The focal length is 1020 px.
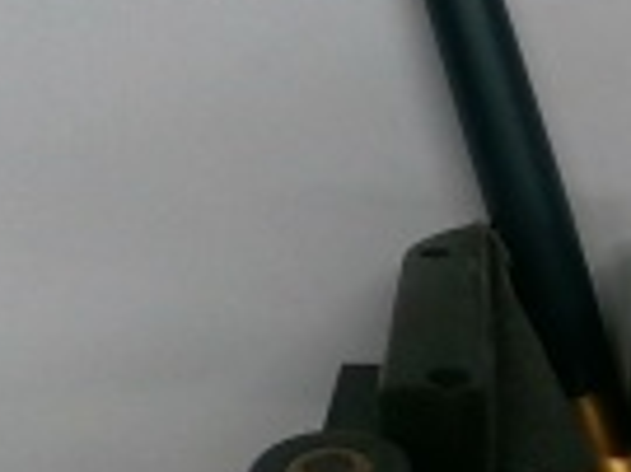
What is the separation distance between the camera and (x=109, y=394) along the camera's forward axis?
11.0cm

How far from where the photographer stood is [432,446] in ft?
0.221

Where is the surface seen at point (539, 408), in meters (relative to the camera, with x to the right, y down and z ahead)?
(0.017, 0.013, 0.076)

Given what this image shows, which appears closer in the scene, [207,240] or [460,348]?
[460,348]

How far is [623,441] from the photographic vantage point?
0.088 m

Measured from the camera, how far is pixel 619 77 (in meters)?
0.102

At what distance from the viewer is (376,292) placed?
0.106 metres

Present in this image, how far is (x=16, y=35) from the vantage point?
107 millimetres

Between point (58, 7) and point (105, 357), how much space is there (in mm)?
36

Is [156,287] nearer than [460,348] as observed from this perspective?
No

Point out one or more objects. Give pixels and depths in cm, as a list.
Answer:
- thin brush (507, 147): 9.8 cm

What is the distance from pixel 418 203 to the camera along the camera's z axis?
105 millimetres

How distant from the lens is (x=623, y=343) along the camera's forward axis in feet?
0.306

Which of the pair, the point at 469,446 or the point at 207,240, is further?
the point at 207,240

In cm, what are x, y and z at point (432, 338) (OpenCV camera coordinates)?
(0.9, 0.8, 7.4)

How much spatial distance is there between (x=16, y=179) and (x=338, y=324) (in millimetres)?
36

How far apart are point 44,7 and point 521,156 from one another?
50 mm
